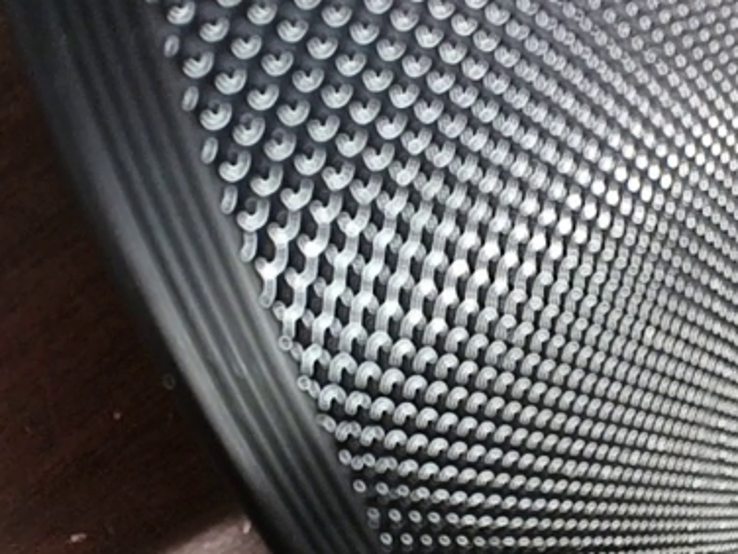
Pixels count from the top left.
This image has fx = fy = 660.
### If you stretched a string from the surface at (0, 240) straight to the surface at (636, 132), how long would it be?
about 8.6cm

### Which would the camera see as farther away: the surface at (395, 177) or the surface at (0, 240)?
the surface at (0, 240)

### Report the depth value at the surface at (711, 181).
about 7.8cm

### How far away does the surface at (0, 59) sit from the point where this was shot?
about 7.9cm

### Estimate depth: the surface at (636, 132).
about 7.1cm

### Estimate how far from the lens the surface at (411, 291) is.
about 6.3cm

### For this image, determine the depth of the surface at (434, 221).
about 6.3cm

